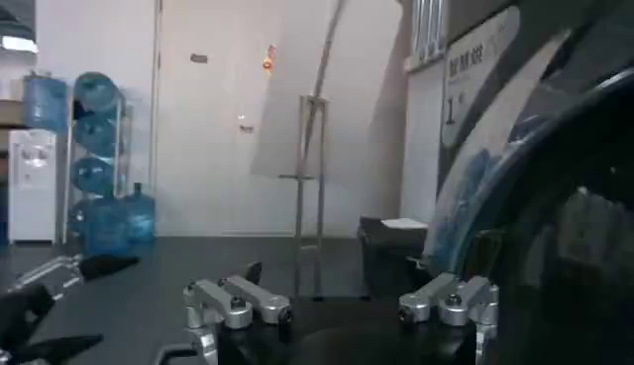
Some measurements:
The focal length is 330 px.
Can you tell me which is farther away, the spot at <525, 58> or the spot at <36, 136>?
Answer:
The spot at <36, 136>, I'd say.
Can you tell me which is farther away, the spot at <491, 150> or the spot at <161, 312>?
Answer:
The spot at <161, 312>, I'd say.
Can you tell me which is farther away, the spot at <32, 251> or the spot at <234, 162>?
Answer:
The spot at <234, 162>, I'd say.
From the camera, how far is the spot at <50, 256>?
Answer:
The spot at <50, 256> sits about 7.6 feet away.
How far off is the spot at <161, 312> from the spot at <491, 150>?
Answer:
Straight line: 5.7 feet.
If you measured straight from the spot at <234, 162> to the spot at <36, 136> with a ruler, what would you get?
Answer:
Somewhere around 5.0 feet.
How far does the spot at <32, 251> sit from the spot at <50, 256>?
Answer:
About 0.7 feet.
